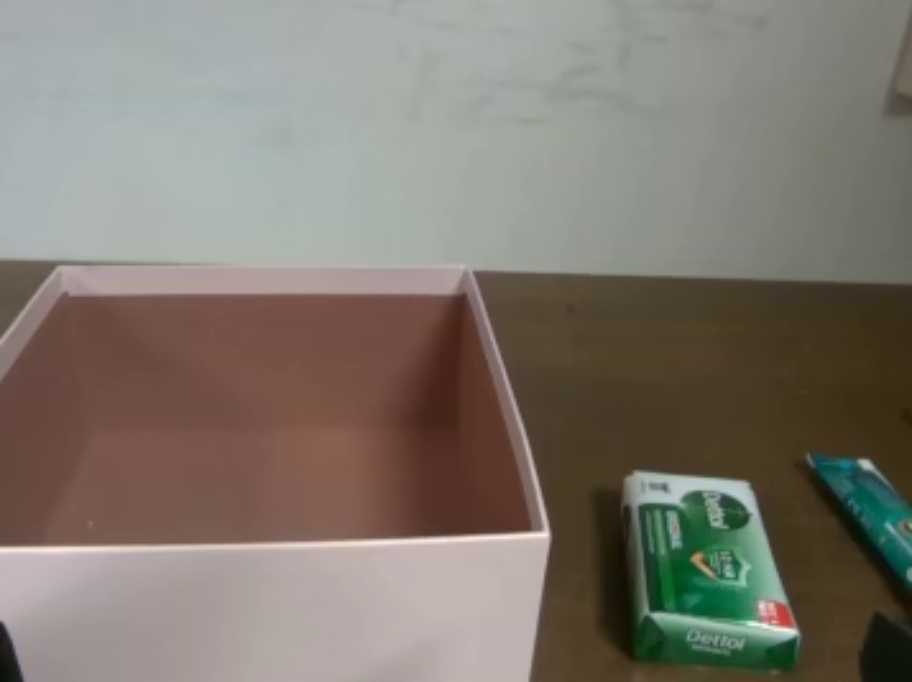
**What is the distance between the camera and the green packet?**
12.0 in

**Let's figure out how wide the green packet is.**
2.2 in

